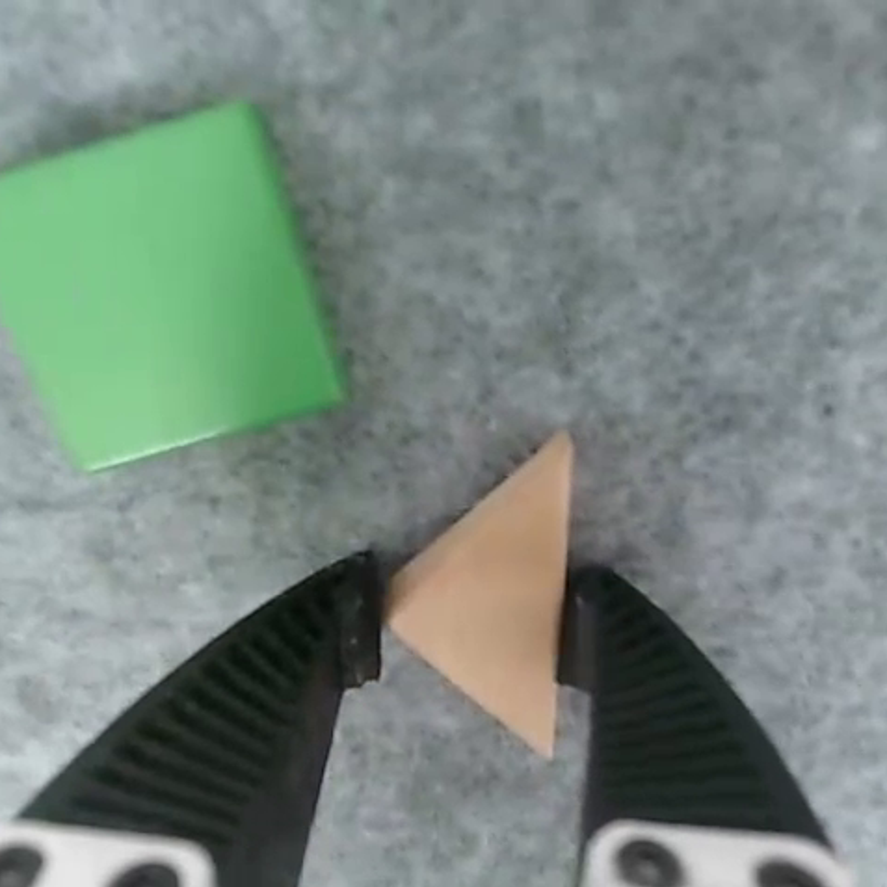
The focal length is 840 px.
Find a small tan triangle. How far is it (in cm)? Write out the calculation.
Pixel: (488, 582)
Endpoints: (388, 582), (564, 594)
Size in pixels = √((564 - 388)² + (594 - 582)²) = 176 px
Real size ≈ 2.5 cm
Distance = focal length × real size / size in pixels = 840 × 2.5 / 176 = 11.9 cm
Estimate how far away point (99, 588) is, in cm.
12.5
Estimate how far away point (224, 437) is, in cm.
10.7
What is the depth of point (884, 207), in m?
0.103
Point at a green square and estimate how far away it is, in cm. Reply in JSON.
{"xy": [147, 279], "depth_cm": 9.8}
